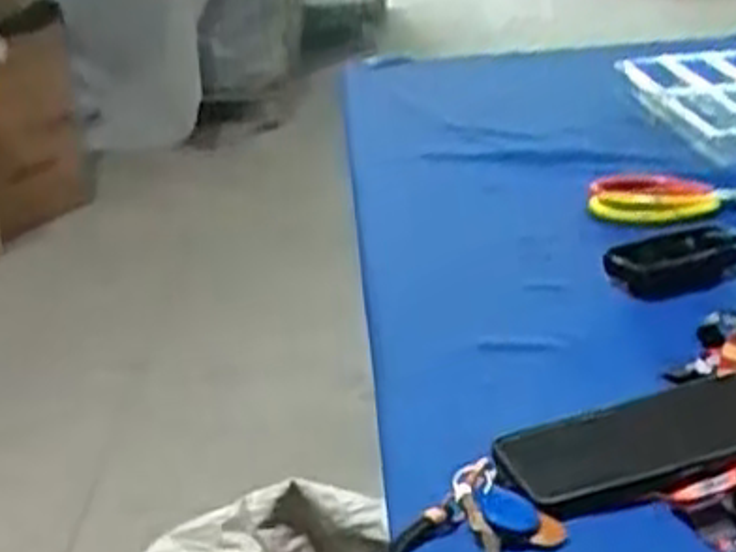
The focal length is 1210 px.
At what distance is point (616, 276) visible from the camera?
91.7 cm

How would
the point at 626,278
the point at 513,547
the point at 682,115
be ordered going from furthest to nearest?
the point at 682,115, the point at 626,278, the point at 513,547

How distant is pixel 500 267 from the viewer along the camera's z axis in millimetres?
1027

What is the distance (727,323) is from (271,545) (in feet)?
1.78

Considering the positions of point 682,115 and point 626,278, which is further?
point 682,115

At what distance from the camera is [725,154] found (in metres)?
1.21

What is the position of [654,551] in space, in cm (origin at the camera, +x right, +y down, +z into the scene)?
(14.2, 13.6, 59.8)

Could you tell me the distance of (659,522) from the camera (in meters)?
0.62

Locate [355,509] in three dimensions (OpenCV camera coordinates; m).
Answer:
(-0.011, 0.220, 1.133)

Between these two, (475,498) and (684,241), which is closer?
(475,498)

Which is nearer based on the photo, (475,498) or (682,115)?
(475,498)

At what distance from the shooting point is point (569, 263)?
3.221ft

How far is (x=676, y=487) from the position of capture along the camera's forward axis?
64.5cm

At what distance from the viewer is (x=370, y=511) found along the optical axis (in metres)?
1.14

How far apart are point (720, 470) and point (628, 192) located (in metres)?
0.49

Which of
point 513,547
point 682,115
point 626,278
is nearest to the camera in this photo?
point 513,547

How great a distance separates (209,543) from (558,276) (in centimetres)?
43.7

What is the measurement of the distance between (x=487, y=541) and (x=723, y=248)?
1.382 ft

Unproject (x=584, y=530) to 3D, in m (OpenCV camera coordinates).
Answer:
(0.111, 0.130, 0.617)

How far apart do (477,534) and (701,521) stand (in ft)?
0.38

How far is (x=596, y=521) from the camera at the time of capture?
625 millimetres

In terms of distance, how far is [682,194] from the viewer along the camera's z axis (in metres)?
1.11
